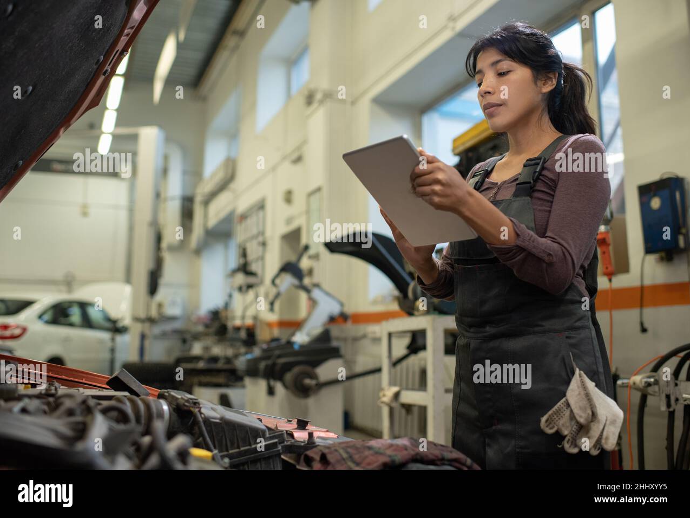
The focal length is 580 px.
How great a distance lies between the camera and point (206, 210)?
13050mm

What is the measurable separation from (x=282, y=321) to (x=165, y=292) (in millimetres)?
6423

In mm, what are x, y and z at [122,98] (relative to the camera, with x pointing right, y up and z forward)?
(-4940, 3554, 12893)

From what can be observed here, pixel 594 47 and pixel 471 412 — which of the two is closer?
pixel 471 412

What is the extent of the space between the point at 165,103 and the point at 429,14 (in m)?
10.1

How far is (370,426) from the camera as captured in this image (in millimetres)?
5653

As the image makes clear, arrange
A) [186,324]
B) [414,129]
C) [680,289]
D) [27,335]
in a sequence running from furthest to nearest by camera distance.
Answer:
[186,324]
[27,335]
[414,129]
[680,289]

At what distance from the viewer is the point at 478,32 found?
4501 mm

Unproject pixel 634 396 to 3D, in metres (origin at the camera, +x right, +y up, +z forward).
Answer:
(1.49, -0.71, 3.02)

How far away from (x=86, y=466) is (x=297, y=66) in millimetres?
9093

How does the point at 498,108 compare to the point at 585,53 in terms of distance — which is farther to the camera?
the point at 585,53

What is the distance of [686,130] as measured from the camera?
9.33 ft

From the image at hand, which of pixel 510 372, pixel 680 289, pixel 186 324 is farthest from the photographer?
pixel 186 324

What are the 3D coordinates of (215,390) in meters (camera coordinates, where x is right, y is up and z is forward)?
(-1.15, -1.17, 5.19)

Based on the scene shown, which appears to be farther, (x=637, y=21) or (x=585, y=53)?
(x=585, y=53)

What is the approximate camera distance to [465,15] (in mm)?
4504

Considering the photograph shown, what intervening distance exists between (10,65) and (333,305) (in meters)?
4.11

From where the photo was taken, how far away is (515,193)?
114cm

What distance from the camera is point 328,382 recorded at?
4.38 meters

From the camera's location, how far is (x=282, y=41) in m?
8.73

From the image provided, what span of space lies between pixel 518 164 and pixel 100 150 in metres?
5.37

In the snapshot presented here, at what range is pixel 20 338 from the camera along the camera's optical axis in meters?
7.30

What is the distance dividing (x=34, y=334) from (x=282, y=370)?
186 inches
